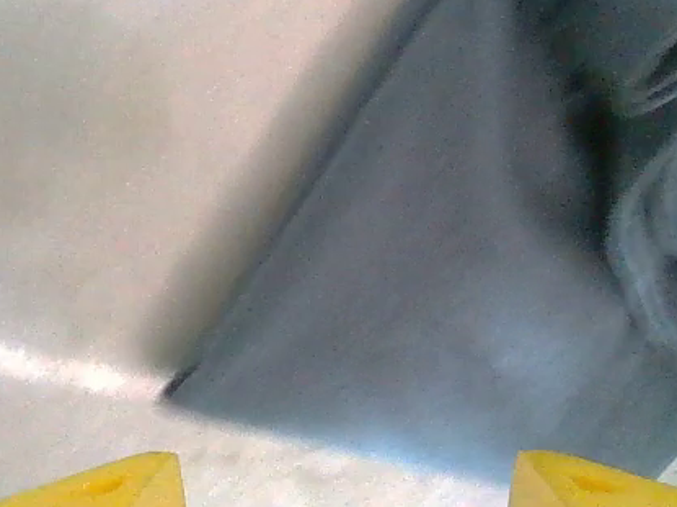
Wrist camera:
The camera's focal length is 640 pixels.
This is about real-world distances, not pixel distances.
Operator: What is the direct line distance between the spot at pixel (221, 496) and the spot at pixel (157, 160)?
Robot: about 104 millimetres
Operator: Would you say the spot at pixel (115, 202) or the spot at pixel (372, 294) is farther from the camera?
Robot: the spot at pixel (372, 294)
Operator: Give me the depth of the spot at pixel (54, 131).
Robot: about 117 millimetres
